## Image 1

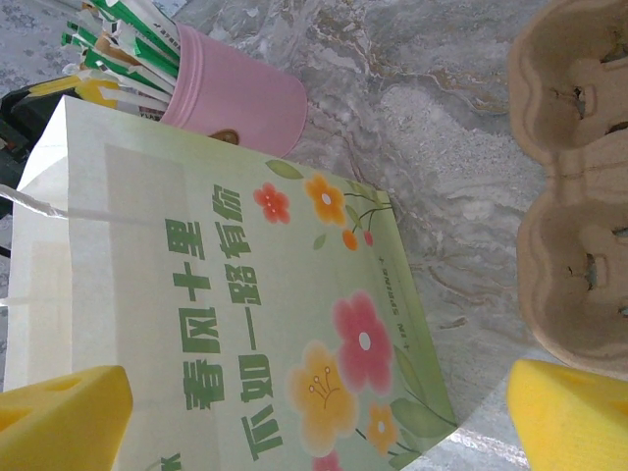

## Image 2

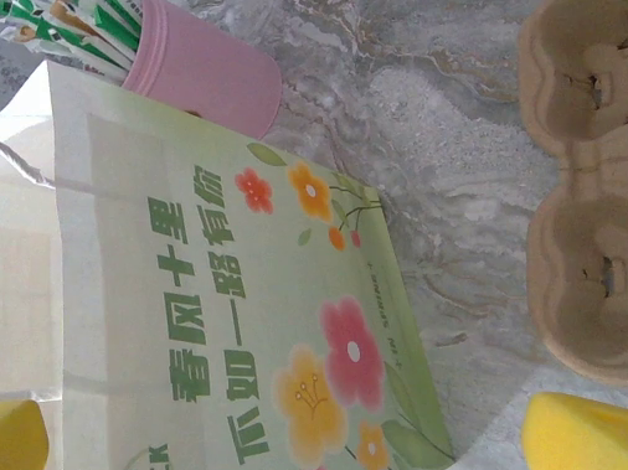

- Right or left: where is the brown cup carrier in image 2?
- right
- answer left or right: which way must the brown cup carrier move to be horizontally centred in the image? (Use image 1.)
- left
